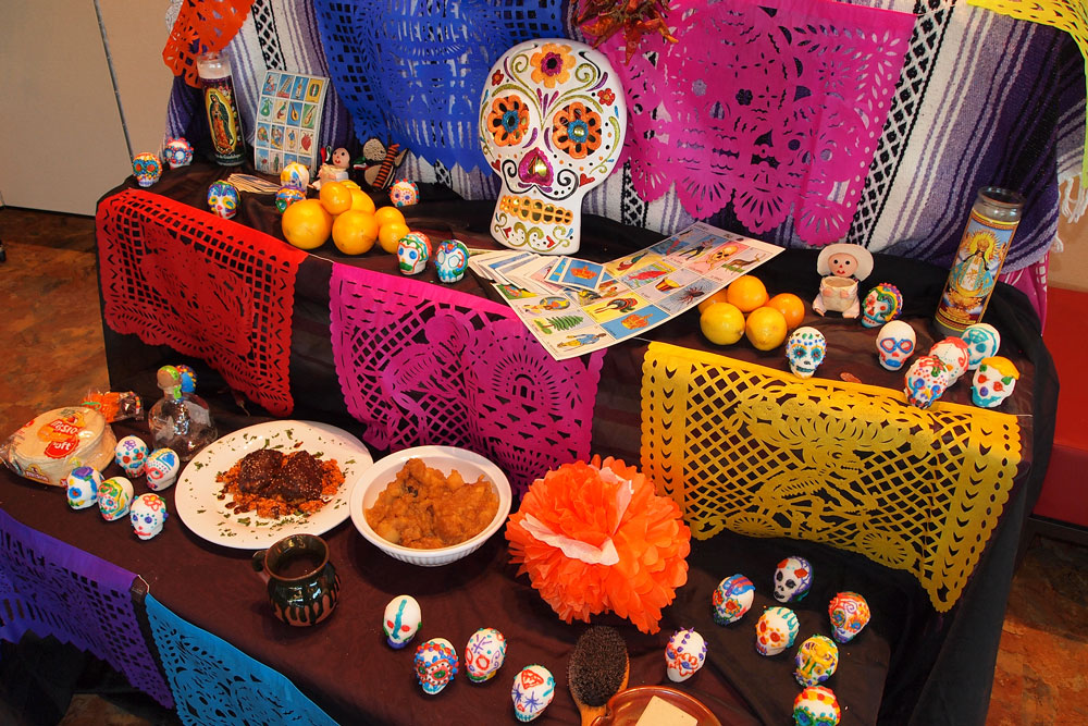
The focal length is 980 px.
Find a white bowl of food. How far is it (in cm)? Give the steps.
Position in the image: (430, 504)
Opposite edges: (351, 512), (510, 496)
Size in the image = √((510 − 351)² + (512 − 496)²) = 160 px
Actual size ≈ 21.1 cm
Depth = focal length × actual size ÷ size in the image = 980 × 21.1 ÷ 160 = 129.2 cm
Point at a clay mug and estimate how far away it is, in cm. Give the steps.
Position in the image: (299, 579)
Opposite edges: (282, 539), (318, 622)
Size in the image = √((318 − 282)² + (622 − 539)²) = 90 px
Actual size ≈ 11.0 cm
Depth = focal length × actual size ÷ size in the image = 980 × 11.0 ÷ 90 = 119.8 cm
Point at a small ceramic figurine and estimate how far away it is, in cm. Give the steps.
Position in the image: (841, 278)
Opposite edges: (833, 310), (850, 245)
Size in the image = √((850 − 833)² + (310 − 245)²) = 67 px
Actual size ≈ 8.6 cm
Depth = focal length × actual size ÷ size in the image = 980 × 8.6 ÷ 67 = 125.8 cm
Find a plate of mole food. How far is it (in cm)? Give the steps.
Position in the image: (270, 482)
Opposite edges: (176, 508), (370, 456)
Size in the image = √((370 − 176)² + (508 − 456)²) = 201 px
Actual size ≈ 28.0 cm
Depth = focal length × actual size ÷ size in the image = 980 × 28.0 ÷ 201 = 136.5 cm
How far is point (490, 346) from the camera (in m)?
1.272
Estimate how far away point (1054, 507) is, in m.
1.571
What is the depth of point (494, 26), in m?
1.352
